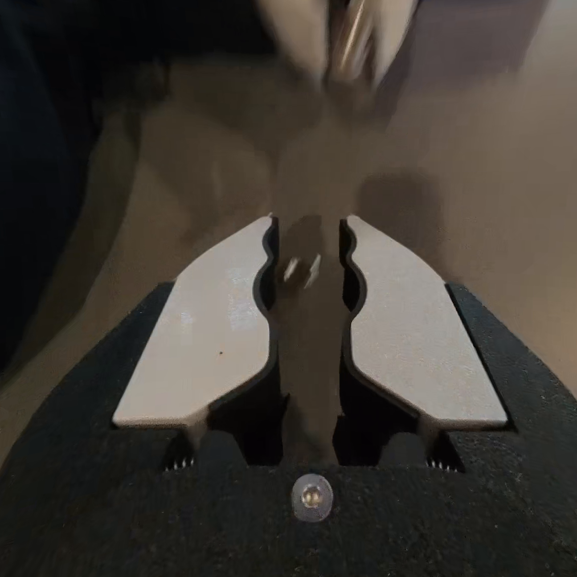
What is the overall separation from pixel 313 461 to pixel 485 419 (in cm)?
10.7

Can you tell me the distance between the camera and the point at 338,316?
176mm

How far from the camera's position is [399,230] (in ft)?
0.621

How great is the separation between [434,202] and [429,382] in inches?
5.98

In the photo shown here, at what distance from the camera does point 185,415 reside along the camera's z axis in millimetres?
67

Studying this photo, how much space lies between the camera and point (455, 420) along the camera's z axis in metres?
0.062

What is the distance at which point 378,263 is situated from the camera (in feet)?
0.322

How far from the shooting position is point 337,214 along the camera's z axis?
197mm

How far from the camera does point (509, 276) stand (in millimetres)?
173

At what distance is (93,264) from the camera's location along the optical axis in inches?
7.90

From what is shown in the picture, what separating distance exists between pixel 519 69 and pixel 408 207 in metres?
0.145

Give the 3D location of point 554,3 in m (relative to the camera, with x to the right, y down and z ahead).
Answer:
(0.211, -0.225, 0.247)

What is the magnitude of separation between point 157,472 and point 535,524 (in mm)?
53

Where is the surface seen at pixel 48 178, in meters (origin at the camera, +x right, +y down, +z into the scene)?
(-0.124, -0.058, 0.190)

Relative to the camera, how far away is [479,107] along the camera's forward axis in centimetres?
21.5

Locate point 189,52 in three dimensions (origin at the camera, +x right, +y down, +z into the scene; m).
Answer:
(-0.080, -0.192, 0.278)

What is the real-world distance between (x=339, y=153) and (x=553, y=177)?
12.4 cm
